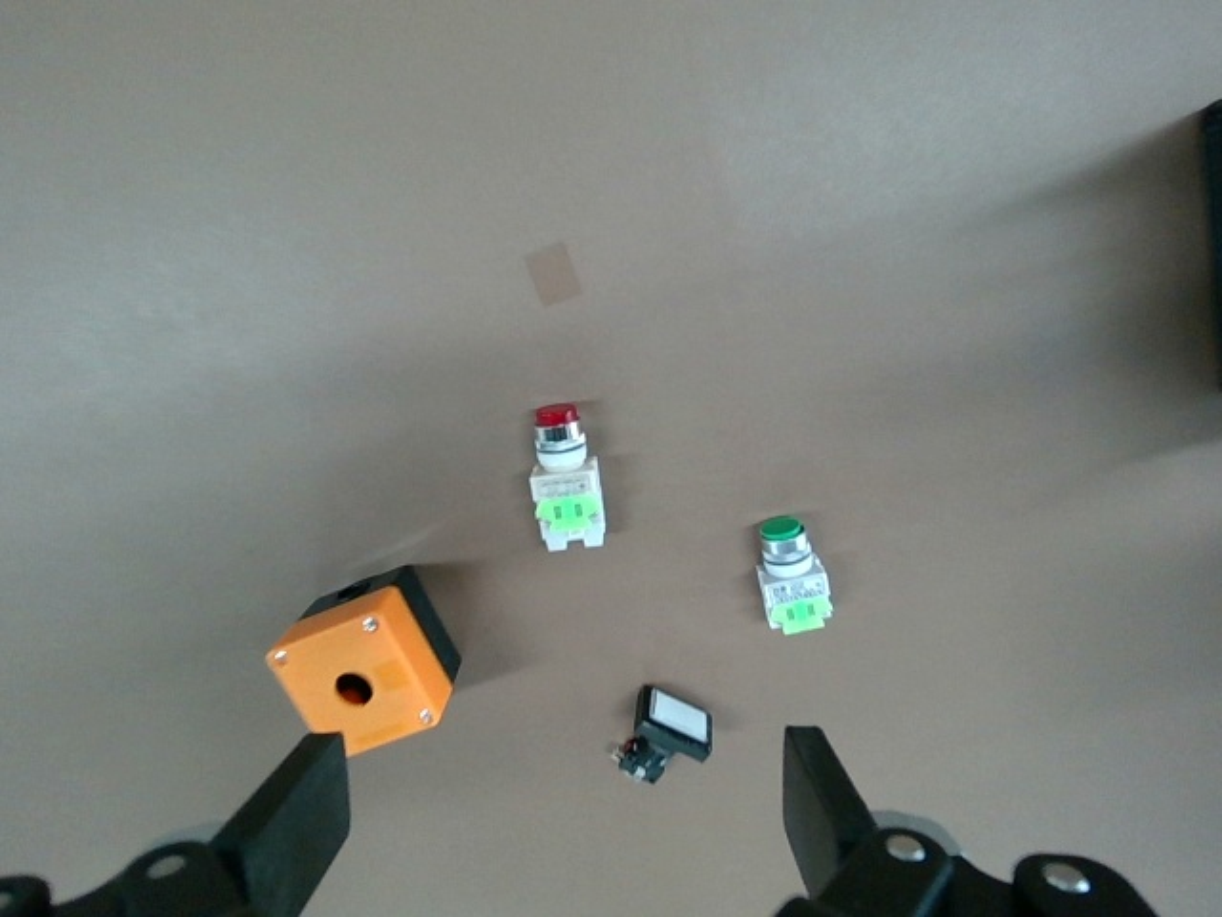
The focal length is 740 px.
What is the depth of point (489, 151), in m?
0.38
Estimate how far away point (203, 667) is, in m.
0.48
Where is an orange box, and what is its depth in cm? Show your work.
Position in the image: (367, 663)
Opposite edges: (328, 596), (406, 736)
Span in the image = √((406 - 328)² + (736 - 596)²) = 160 px
Actual span ≈ 9.6 cm
Distance from the camera = focal length × actual span / span in the image = 740 × 9.6 / 160 = 44.4 cm
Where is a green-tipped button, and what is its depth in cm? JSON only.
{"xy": [778, 530], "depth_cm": 42.6}
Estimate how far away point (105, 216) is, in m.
0.40
